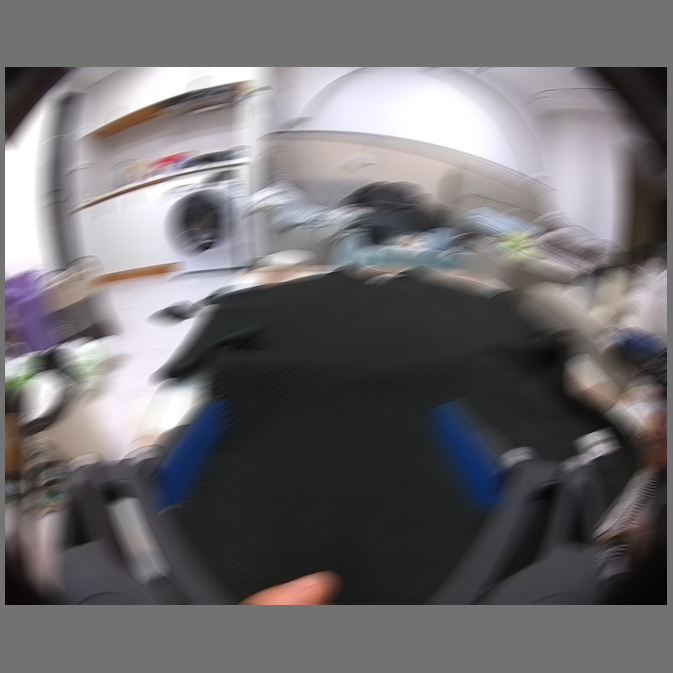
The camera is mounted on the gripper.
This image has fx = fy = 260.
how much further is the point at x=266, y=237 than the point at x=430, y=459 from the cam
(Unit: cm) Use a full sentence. With the point at x=430, y=459 set to zero depth, the point at x=266, y=237 sits at 160.4 cm.
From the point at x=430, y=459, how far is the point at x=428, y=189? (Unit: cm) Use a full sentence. Measured in 3D, the distance from the point at x=430, y=459 to the point at x=428, y=189 is 331.6 cm.
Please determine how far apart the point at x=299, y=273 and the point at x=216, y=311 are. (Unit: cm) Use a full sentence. The Euclidean distance from the point at x=299, y=273 to the point at x=216, y=311 measures 31.4 cm.
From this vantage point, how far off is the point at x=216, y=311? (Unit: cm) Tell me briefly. The camera depth at the point at x=216, y=311 is 43.9 cm.
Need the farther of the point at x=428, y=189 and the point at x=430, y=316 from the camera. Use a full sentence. Of the point at x=428, y=189 and the point at x=430, y=316, the more remote from the camera is the point at x=428, y=189.
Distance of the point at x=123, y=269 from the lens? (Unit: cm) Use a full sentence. The point at x=123, y=269 appears at a camera distance of 207.9 cm.
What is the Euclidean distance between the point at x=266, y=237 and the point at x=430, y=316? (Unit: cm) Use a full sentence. Measured point to point, the point at x=266, y=237 and the point at x=430, y=316 are 165.2 cm apart.
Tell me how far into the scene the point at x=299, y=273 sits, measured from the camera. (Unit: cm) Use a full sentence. Seen from the camera, the point at x=299, y=273 lies at a depth of 70.0 cm.
